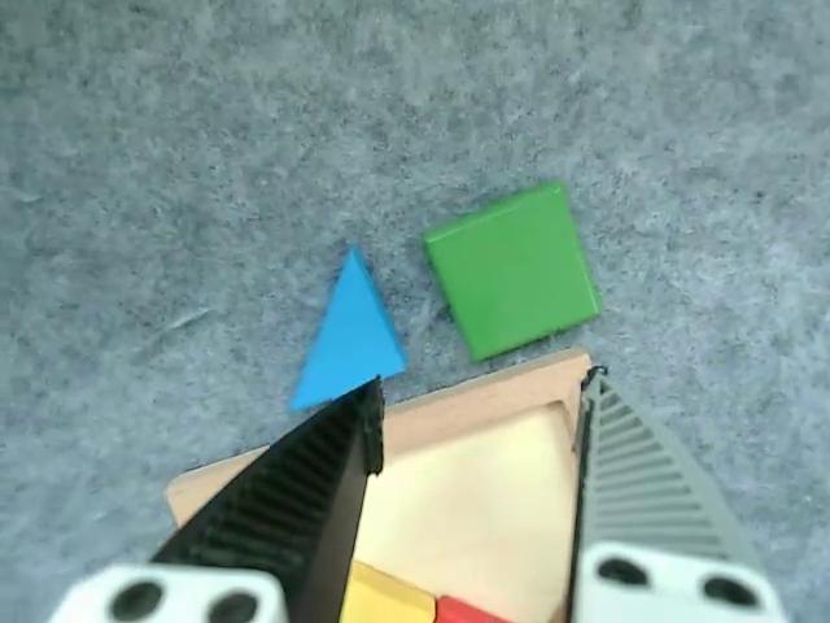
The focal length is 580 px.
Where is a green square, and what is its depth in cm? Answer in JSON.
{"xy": [509, 262], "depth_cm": 14.4}
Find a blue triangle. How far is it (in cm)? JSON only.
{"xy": [355, 349], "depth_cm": 15.1}
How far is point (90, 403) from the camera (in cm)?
16.5
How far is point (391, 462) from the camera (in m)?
0.165
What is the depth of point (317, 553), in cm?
8.4
